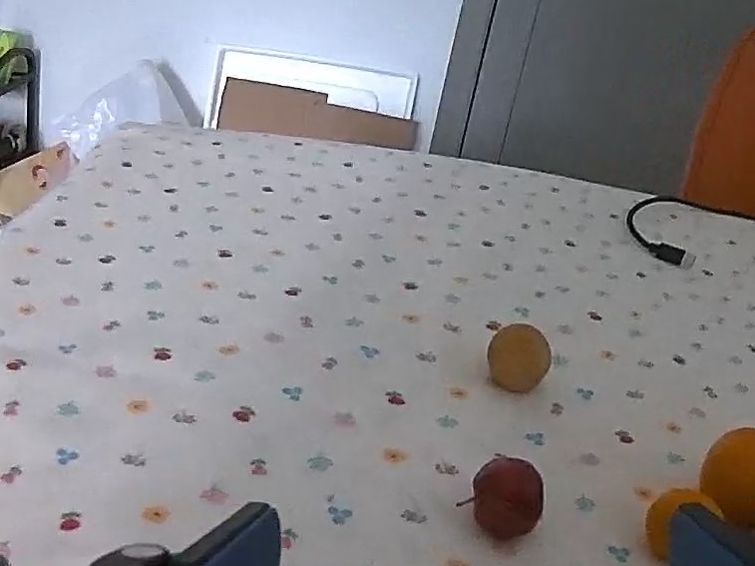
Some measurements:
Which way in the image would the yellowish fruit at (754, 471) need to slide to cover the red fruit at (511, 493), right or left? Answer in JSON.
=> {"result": "left"}
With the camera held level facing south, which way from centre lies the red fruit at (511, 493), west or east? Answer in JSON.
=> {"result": "west"}
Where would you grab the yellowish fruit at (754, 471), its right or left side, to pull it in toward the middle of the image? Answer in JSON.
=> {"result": "left"}
